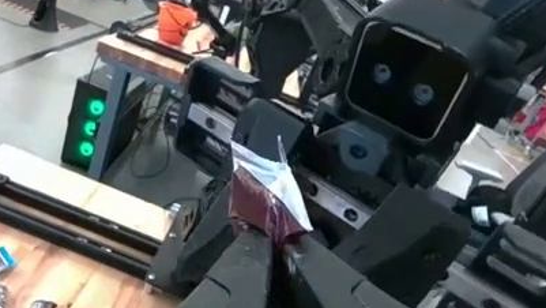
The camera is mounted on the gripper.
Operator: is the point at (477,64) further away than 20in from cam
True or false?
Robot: false
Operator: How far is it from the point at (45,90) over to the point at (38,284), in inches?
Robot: ~113.8in
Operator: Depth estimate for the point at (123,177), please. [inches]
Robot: ~86.2in
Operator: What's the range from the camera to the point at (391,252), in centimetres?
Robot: ~15.6cm
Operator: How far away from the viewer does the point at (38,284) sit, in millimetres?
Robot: ~537mm
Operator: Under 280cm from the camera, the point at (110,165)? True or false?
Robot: true
